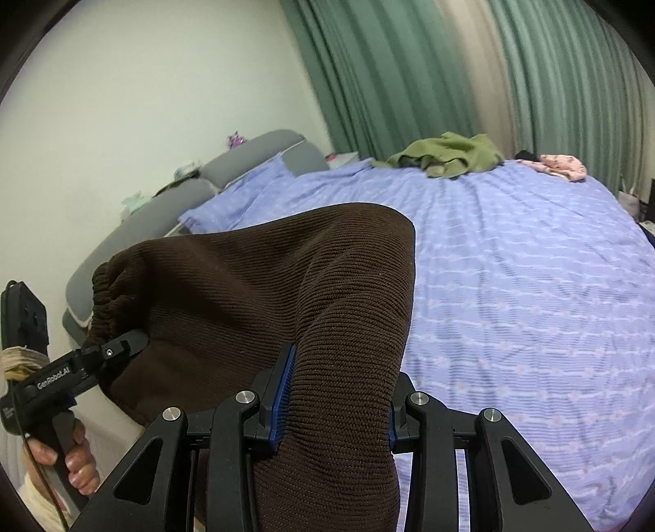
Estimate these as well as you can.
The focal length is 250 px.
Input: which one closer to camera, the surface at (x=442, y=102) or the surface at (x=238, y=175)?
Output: The surface at (x=238, y=175).
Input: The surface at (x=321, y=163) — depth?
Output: Roughly 1.66 m.
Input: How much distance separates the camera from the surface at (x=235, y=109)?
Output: Roughly 1.35 m.
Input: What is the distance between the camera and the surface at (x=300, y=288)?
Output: Roughly 0.12 m.
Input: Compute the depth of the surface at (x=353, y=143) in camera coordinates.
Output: Roughly 2.15 m.
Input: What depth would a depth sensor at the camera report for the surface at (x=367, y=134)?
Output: Roughly 2.01 m.
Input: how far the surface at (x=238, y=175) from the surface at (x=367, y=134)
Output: Roughly 1.41 m.
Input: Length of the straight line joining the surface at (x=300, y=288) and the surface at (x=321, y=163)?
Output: Roughly 1.75 m.
